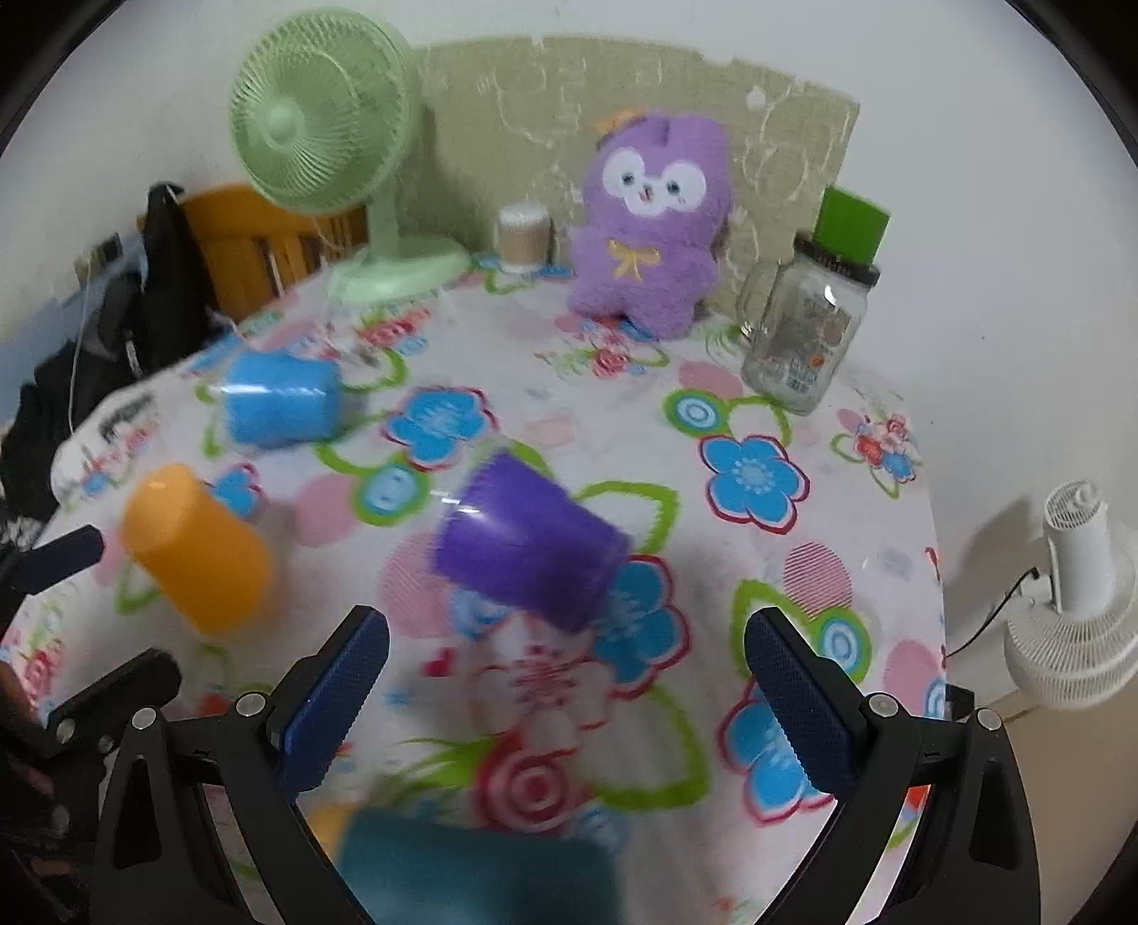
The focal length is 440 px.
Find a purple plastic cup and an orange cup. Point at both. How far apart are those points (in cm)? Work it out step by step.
Purple plastic cup: at (516, 538), depth ≈ 16.9 cm
Orange cup: at (207, 560), depth ≈ 14.7 cm
Difference across the image ≈ 14.4 cm
Depth difference = 16.9 − 14.7 = 2.2 cm
Straight-line distance = √(difference across the image² + depth difference²) = √(14.4² + 2.2²) = 14.6 cm
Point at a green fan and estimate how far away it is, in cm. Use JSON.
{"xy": [338, 149], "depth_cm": 24.1}
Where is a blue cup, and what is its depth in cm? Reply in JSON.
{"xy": [282, 399], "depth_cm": 22.6}
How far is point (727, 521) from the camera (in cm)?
25.3
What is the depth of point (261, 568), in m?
0.18
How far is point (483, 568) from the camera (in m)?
0.17
